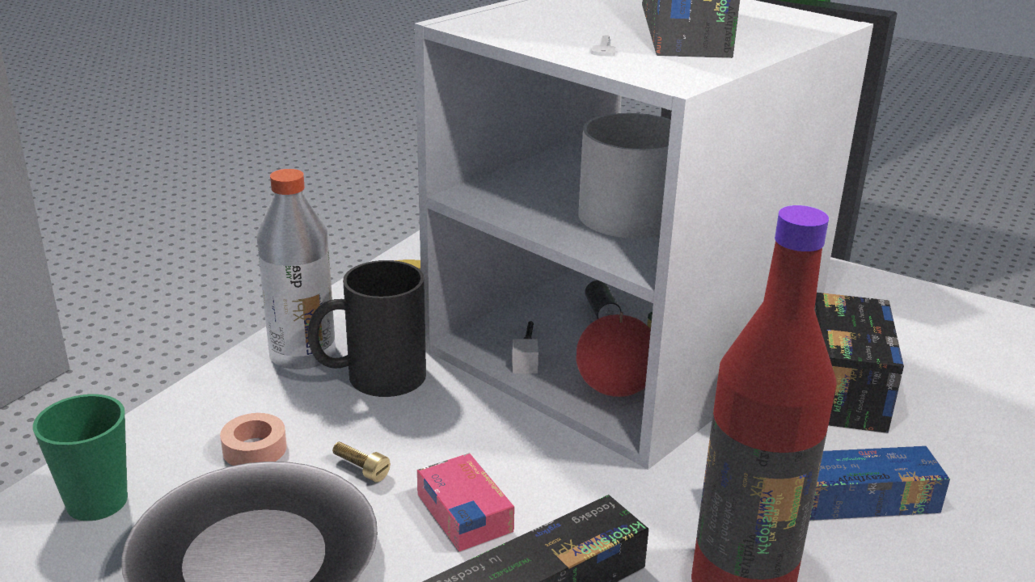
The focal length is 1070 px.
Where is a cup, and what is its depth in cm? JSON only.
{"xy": [88, 461], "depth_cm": 80.4}
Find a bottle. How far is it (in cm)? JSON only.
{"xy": [769, 421], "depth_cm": 67.9}
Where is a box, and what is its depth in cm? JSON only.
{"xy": [861, 360], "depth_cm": 93.4}
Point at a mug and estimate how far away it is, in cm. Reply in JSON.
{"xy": [623, 174], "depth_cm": 89.1}
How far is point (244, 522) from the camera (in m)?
0.835
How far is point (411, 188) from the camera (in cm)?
337.7
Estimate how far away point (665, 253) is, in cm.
81.3
